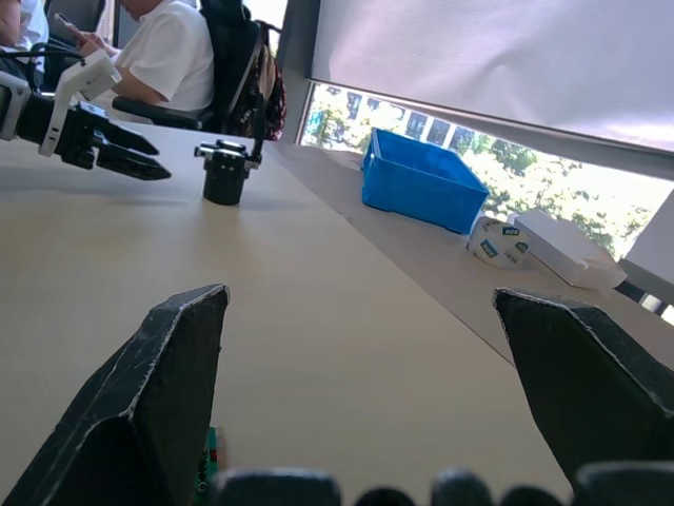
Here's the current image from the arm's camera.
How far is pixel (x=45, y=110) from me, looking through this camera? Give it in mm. roughly 381 millimetres
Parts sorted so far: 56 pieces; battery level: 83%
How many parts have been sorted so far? So far, 56 pieces have been sorted.
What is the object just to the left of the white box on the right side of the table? It is a whitish roll of tape with printed labels on it.
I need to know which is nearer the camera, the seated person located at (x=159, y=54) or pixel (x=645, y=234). pixel (x=645, y=234)
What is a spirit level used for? A spirit level is used to check whether a surface is perfectly horizontal or vertical.
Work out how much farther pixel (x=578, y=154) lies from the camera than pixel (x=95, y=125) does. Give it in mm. roughly 461 millimetres
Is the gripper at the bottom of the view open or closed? It is open.
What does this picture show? A gripper with dark jaws is over a pale table, with another robot gripper, a blue bin, a roll of tape and a white box further back, and people sitting near a window.
